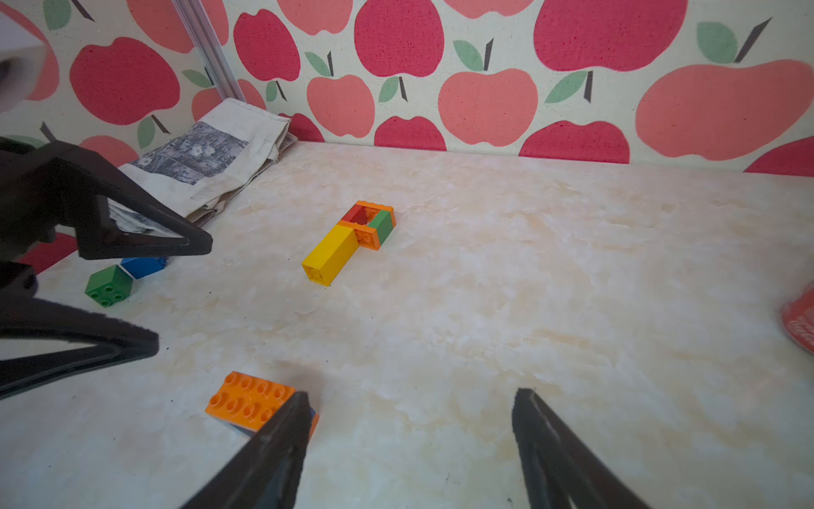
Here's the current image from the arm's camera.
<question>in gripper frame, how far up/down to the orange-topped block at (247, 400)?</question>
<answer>You'd move 11.1cm down.</answer>
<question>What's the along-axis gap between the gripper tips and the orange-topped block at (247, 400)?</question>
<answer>I'd say 8.4cm.</answer>
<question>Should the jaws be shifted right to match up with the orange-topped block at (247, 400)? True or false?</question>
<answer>false</answer>
